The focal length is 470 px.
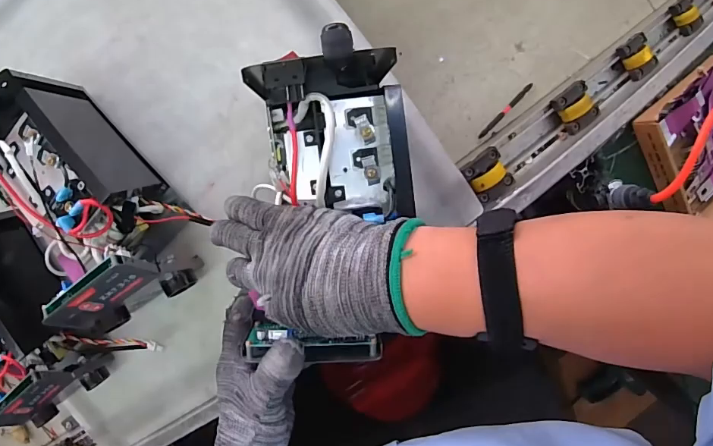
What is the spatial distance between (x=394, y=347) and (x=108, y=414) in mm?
579

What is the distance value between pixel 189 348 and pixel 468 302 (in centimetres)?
38.8

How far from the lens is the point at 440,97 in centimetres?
55.7

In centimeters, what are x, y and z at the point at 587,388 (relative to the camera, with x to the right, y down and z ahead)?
(67.0, 47.3, 116.2)

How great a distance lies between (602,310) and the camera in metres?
0.202

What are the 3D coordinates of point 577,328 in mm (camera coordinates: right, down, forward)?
(112, 52, 211)

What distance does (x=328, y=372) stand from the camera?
0.987 metres

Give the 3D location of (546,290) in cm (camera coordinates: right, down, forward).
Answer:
(9.6, 3.4, 22.0)

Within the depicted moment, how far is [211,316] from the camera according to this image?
0.509 metres

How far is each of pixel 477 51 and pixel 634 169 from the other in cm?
25.5

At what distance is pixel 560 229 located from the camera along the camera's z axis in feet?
0.731

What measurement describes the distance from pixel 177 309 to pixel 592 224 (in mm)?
449

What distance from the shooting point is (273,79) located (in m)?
0.324

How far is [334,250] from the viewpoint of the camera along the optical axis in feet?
0.982

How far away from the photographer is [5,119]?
1.071 ft

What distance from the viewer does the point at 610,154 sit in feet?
1.688

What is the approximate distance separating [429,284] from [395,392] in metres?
0.666
